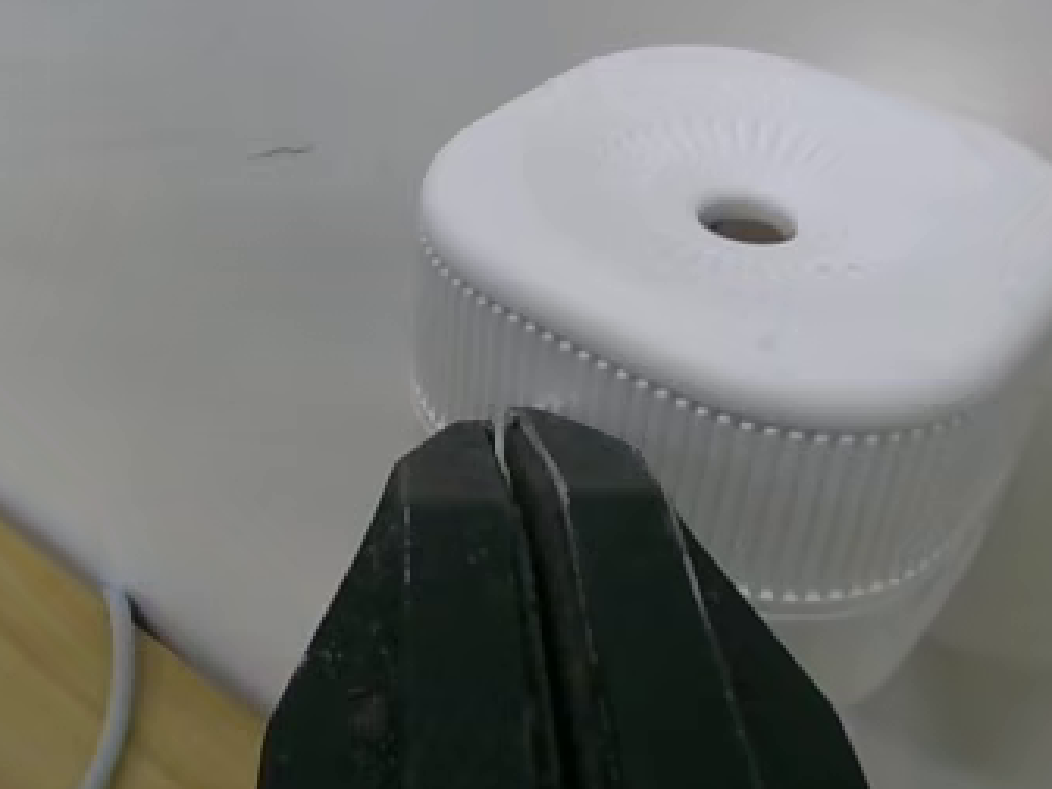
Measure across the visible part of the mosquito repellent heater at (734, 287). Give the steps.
True span ≈ 6.3 cm
Endpoints: (484, 118), (1010, 475)
Apparent span = sqrt((1010 - 484)^2 + (475 - 118)^2) = 636 px
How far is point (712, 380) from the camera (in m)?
0.103
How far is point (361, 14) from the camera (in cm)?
24.5
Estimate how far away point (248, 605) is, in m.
0.384
